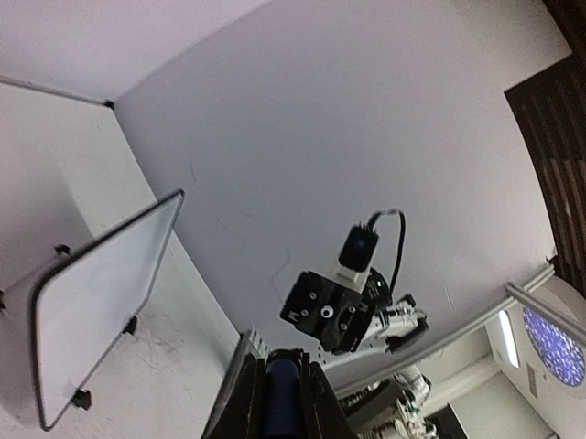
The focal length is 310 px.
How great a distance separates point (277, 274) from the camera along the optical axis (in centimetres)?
78.9

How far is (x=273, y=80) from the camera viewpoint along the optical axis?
72.9cm

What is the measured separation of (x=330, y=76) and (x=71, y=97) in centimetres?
62.6

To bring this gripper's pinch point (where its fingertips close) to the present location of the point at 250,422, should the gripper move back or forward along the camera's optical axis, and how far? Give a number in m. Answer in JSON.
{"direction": "back", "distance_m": 0.034}

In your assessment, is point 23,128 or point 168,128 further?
point 168,128

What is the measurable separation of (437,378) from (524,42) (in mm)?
5247

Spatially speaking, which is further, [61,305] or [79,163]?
[79,163]

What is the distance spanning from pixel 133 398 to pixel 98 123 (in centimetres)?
59.5

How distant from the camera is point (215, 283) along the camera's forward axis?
0.787 metres

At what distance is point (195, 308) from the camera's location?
66.0 centimetres

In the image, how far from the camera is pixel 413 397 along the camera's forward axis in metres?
1.795

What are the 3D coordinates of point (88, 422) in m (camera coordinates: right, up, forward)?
(-0.238, -0.253, 0.265)

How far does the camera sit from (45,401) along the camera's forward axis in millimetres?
184

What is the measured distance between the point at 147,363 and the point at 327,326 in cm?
31.9

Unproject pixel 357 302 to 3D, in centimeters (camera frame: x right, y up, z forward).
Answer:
(8.1, -9.8, 33.1)

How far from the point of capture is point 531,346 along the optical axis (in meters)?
2.898

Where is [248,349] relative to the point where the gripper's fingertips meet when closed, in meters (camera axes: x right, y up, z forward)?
(-0.093, -0.294, 0.645)

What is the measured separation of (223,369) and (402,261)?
1.664 feet

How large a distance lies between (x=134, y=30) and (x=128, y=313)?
0.554 m

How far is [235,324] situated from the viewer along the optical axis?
79.9 cm

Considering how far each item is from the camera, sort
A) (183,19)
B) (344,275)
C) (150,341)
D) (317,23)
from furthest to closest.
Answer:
(317,23) → (183,19) → (150,341) → (344,275)

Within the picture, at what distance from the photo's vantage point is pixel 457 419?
12.568ft

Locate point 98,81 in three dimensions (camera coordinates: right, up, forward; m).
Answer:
(-0.452, 0.320, 0.617)

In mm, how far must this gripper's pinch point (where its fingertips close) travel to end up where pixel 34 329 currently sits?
178

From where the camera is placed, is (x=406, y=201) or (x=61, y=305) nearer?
(x=61, y=305)

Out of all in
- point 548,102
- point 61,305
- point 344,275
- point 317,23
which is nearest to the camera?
point 61,305

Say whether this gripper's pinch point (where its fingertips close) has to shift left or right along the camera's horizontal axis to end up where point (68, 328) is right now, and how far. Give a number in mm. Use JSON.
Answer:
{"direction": "left", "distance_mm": 180}
